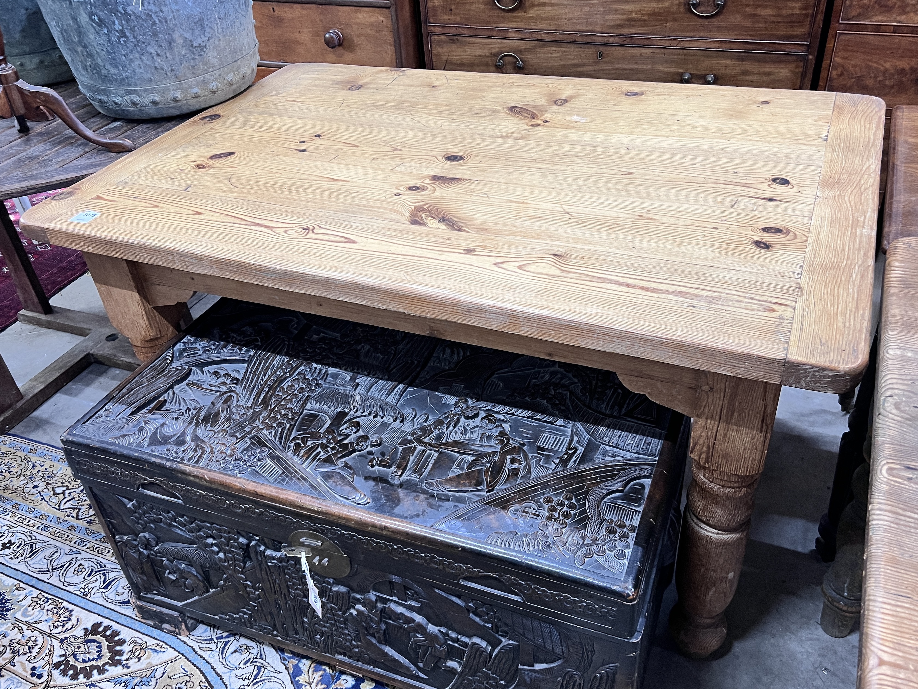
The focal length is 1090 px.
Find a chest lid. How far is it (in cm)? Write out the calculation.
Pixel: (403, 433)
Opposite edges: (132, 377), (651, 483)
Span in the image = √((651 - 132)² + (483 - 377)²) = 530 px
True span ≈ 85.3 cm
Depth = focal length × true span / span in the image = 1090 × 85.3 / 530 = 175.4 cm
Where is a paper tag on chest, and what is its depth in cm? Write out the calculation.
Pixel: (311, 587)
Opposite edges: (302, 553), (320, 616)
Span in the image = √((320 - 302)² + (616 - 553)²) = 66 px
True span ≈ 10.9 cm
Depth = focal length × true span / span in the image = 1090 × 10.9 / 66 = 180.0 cm
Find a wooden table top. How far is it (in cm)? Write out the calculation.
Pixel: (524, 212)
Opposite edges: (36, 206), (871, 238)
Span in the image = √((871 - 36)² + (238 - 206)²) = 836 px
True span ≈ 131.9 cm
Depth = focal length × true span / span in the image = 1090 × 131.9 / 836 = 172.0 cm
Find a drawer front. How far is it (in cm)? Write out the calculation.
Pixel: (618, 63)
Opposite edges: (433, 51), (802, 71)
Span in the image = √((802 - 433)² + (71 - 51)²) = 370 px
True span ≈ 95.5 cm
Depth = focal length × true span / span in the image = 1090 × 95.5 / 370 = 281.3 cm
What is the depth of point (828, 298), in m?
1.465
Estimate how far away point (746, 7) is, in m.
2.592
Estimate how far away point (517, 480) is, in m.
1.649
